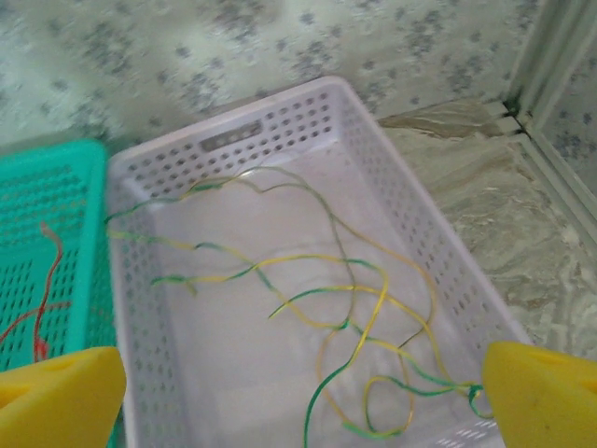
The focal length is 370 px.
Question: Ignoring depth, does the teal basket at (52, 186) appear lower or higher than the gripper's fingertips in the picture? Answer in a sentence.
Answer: The teal basket at (52, 186) is higher in the picture.

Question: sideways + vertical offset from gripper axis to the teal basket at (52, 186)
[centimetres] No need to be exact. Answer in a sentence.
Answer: To line the gripper up with the teal basket at (52, 186) in its own frame, it should move 25 cm to the left and 5 cm down.

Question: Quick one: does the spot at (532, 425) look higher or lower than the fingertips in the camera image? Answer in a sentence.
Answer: In the camera image, the spot at (532, 425) appears lower than the fingertips.

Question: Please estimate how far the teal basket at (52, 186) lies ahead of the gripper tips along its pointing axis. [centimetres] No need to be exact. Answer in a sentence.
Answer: In the pointing direction, the distance still to close between the jaws and the teal basket at (52, 186) is 28 cm.

